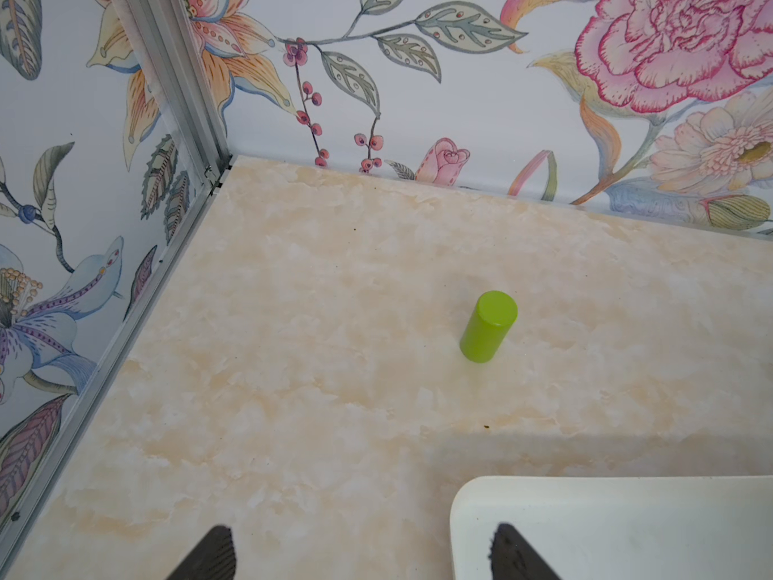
Input: In the frame, is the small green cylinder to the right or to the left of the white tray @ column 688, row 558?
Output: left
Input: Is the small green cylinder down or up from the white tray @ column 688, row 558 as it appears in the image?
Output: up
